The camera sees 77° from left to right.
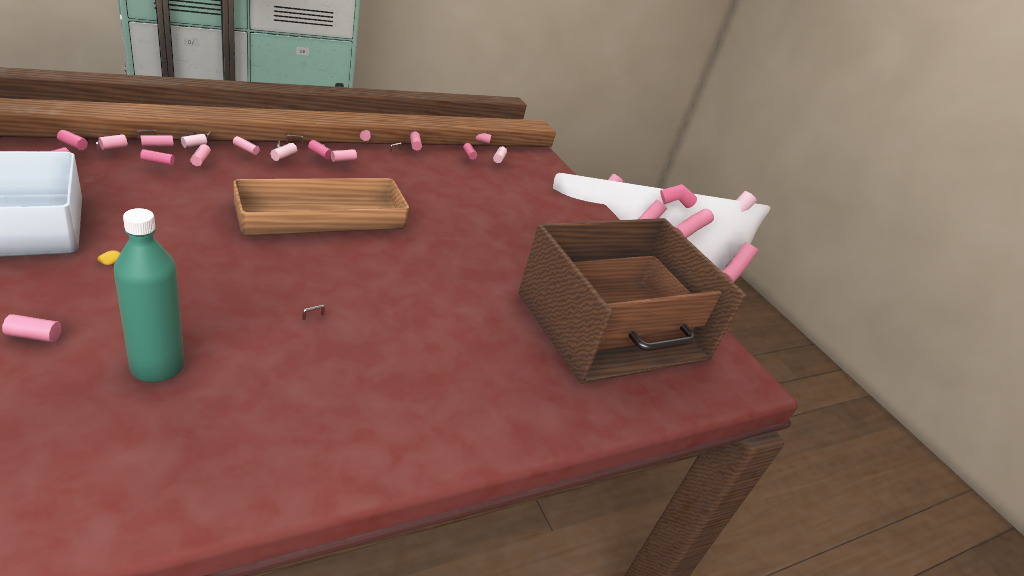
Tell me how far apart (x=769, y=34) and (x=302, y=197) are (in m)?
2.214

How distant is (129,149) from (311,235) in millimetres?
402

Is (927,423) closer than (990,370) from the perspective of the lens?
No

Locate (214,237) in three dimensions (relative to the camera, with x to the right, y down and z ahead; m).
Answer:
(-0.474, -0.080, 1.028)

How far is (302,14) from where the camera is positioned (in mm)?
1656

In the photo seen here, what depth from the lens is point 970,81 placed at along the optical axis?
78.38 inches

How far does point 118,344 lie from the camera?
2.664 ft

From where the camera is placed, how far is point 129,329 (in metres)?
0.728

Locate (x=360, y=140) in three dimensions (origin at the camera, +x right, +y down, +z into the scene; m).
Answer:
(-0.327, -0.319, 1.394)

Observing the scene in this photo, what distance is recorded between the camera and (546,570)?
1515mm

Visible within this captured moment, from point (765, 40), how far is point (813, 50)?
0.797 feet

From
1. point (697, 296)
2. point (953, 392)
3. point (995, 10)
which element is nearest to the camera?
point (697, 296)

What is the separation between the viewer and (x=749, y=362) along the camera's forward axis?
1089 millimetres

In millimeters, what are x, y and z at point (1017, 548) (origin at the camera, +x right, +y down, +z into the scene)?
(1504, 775, 1920)

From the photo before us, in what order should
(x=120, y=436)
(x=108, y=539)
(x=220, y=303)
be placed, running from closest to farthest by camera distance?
(x=108, y=539), (x=120, y=436), (x=220, y=303)

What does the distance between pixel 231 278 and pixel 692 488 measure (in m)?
0.830

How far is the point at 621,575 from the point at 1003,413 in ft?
4.467

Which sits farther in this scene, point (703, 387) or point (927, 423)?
point (927, 423)

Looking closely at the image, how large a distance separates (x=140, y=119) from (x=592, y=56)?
1879 millimetres

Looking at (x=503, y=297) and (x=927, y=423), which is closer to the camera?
(x=503, y=297)

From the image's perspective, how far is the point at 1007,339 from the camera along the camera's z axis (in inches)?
77.25

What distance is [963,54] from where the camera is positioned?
2.002 m

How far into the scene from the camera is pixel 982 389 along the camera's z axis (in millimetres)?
2035
